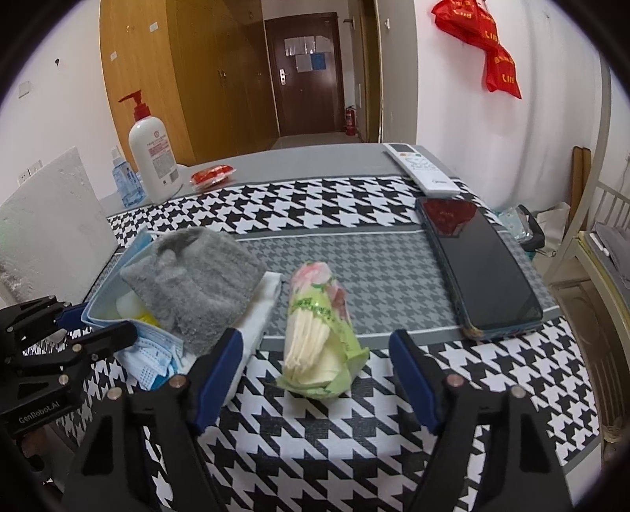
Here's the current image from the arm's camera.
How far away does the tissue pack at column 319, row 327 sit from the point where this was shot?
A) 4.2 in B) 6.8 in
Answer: A) 4.2 in
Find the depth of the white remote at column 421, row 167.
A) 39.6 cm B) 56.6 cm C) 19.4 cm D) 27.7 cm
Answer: D) 27.7 cm
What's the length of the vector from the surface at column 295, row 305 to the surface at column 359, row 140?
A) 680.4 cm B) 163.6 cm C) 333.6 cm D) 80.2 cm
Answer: C) 333.6 cm
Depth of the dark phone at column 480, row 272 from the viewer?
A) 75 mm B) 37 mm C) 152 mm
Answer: C) 152 mm
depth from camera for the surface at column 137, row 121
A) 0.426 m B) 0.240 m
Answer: B) 0.240 m
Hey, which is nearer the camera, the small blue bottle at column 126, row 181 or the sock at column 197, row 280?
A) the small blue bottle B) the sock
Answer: B) the sock
